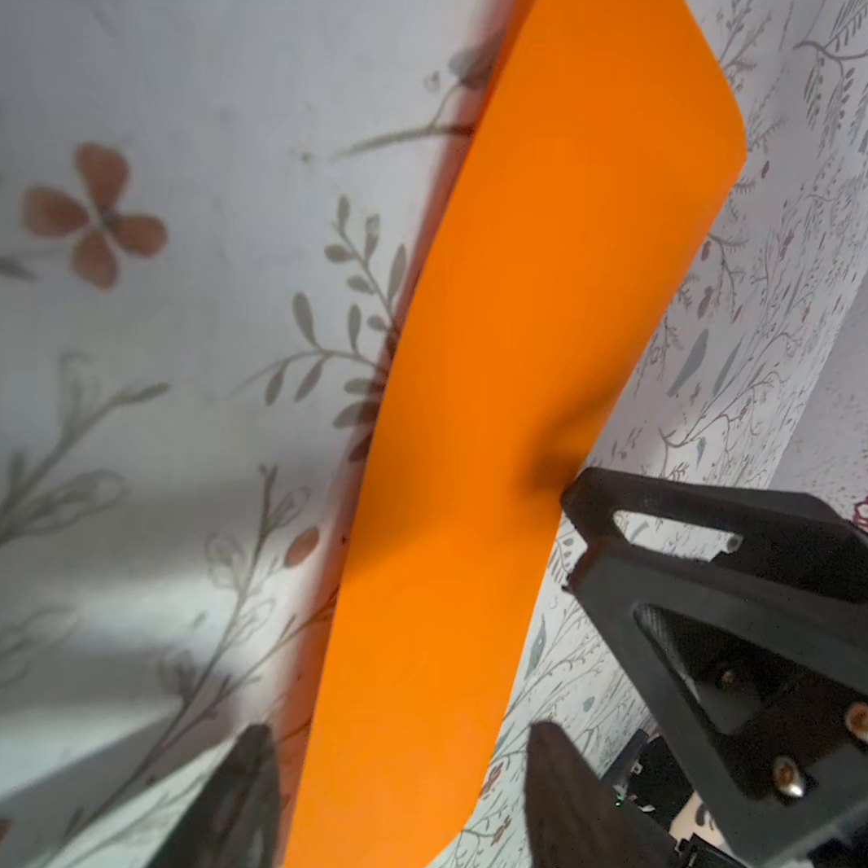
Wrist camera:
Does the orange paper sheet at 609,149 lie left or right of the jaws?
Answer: right
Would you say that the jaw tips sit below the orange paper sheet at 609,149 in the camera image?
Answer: yes
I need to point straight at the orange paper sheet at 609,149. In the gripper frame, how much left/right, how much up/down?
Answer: 4.3 cm to the right / 8.8 cm up
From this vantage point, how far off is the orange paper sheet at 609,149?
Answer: 11.2 cm
